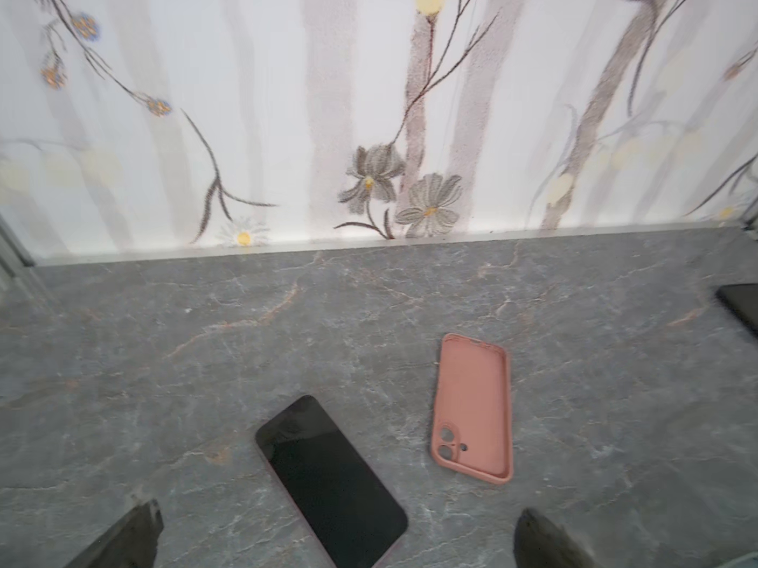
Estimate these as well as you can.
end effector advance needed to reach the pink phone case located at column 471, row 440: 20.2cm
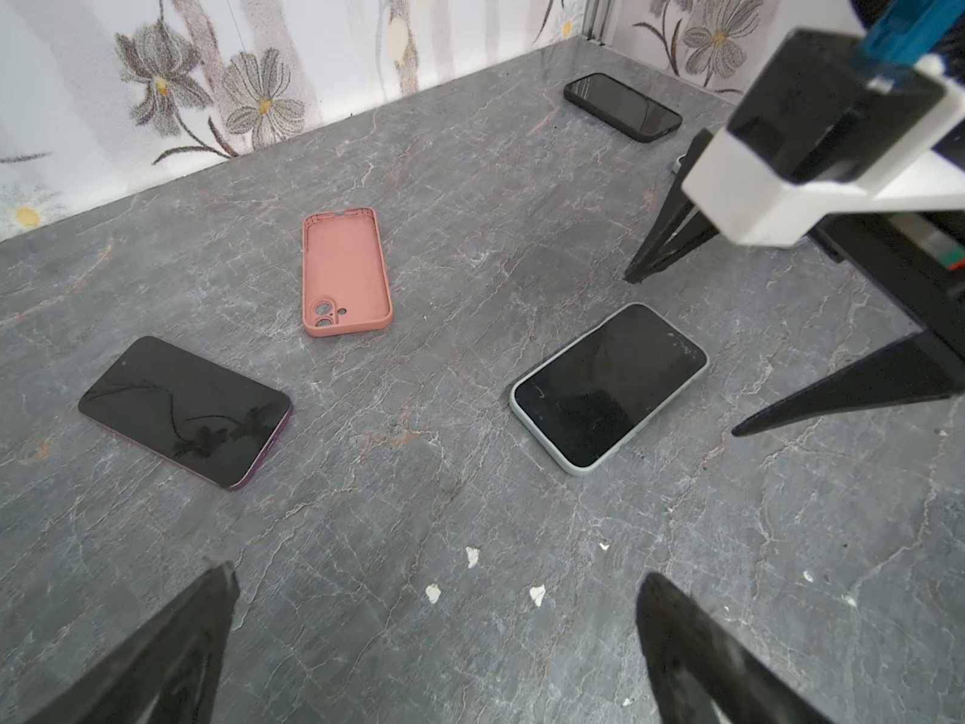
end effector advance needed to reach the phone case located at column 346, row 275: 30.5cm
